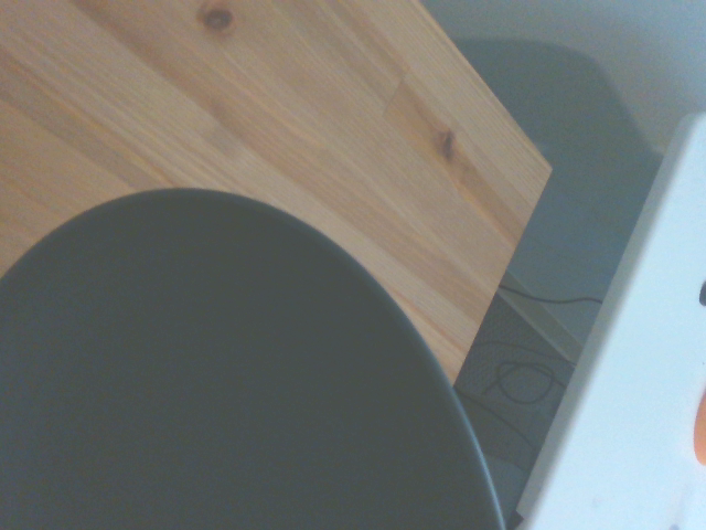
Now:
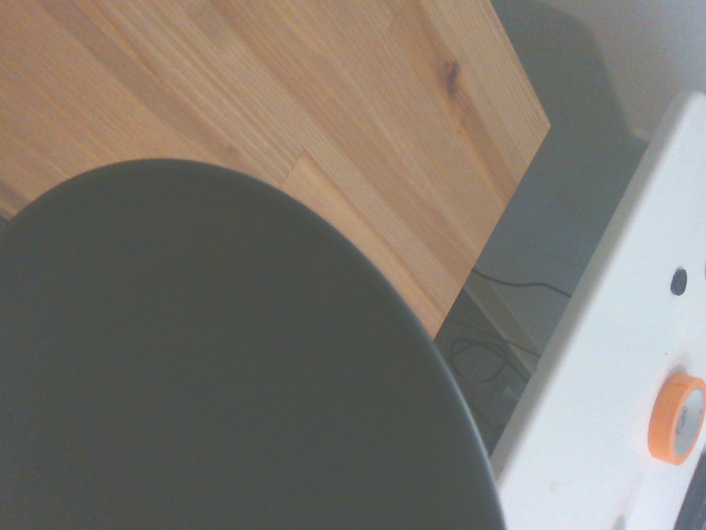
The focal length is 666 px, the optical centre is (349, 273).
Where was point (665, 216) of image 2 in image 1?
[684, 233]
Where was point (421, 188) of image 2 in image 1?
[430, 244]
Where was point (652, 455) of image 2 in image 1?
[701, 463]
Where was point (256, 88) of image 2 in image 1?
[270, 187]
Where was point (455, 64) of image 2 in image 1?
[449, 133]
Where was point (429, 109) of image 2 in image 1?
[429, 175]
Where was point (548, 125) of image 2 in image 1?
[550, 168]
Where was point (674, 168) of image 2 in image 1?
[687, 186]
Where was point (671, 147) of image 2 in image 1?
[681, 167]
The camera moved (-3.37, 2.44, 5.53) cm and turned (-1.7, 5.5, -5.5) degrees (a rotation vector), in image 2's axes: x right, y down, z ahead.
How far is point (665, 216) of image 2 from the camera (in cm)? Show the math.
In image 1: (684, 233)
Lens distortion: small
With the camera's turn undone = (684, 233) rotated by (1.7, -5.5, 5.5) degrees = (611, 243)
Shift in x = 611 - 665 = -54 px
Pixels from centre = 611 - 349 = 262 px
Depth = (focal length * move right - pixels from centre * move ahead) / shift = (666 * (-3.37) - 262 * 5.53) / (-54) = (-2244.42 - 1448.86) / (-54) = -3693.28 / (-54) = 68.4 cm
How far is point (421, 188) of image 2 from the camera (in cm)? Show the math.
In image 1: (430, 244)
Lens distortion: small
With the camera's turn undone = (430, 244) rotated by (1.7, -5.5, 5.5) degrees = (369, 229)
Shift in x = 369 - 421 = -52 px
Pixels from centre = 369 - 349 = 20 px
Depth = (focal length * move right - pixels from centre * move ahead) / shift = (666 * (-3.37) - 20 * 5.53) / (-52) = (-2244.42 - 110.6) / (-52) = -2355.02 / (-52) = 45.3 cm
